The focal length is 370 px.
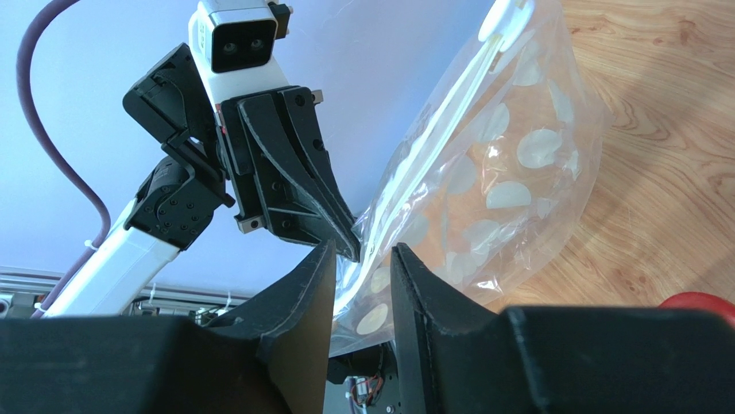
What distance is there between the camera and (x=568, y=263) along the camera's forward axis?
368mm

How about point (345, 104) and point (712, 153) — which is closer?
point (712, 153)

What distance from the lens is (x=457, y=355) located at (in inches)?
1.89

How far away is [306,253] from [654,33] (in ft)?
2.287

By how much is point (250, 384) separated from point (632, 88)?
429mm

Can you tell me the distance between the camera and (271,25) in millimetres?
225

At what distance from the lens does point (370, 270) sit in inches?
7.83

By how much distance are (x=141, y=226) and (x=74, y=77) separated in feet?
1.217

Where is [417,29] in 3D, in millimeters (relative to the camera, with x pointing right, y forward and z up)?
(90, 607, 291)

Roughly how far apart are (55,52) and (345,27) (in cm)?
41.4

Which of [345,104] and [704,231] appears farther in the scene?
[345,104]

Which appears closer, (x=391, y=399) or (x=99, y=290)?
(x=99, y=290)

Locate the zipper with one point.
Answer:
(447, 121)

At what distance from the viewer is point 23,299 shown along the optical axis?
0.697 meters

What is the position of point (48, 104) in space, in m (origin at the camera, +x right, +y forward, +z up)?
(-0.474, 0.553, 0.152)

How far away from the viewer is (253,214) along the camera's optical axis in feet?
0.900

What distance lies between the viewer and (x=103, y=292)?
35.4 centimetres

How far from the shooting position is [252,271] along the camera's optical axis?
2.771 ft
